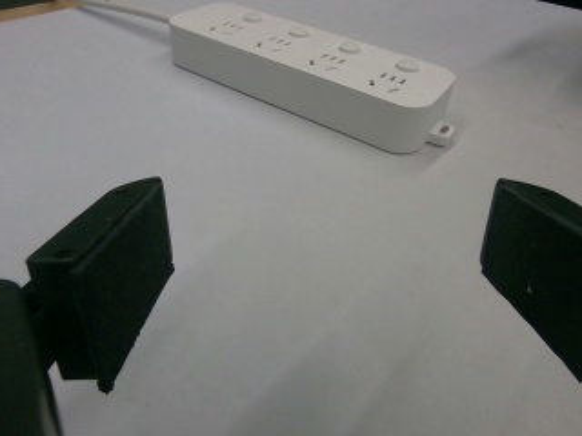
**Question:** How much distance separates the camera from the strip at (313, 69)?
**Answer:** About 24.0 cm.

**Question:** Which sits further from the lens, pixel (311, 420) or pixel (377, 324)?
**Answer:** Pixel (377, 324).

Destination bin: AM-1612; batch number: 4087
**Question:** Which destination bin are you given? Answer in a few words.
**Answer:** Bin AM-1612

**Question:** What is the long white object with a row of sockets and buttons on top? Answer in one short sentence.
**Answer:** It is a power strip.

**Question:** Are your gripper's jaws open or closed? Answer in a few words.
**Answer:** They are open.

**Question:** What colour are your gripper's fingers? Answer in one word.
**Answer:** Black

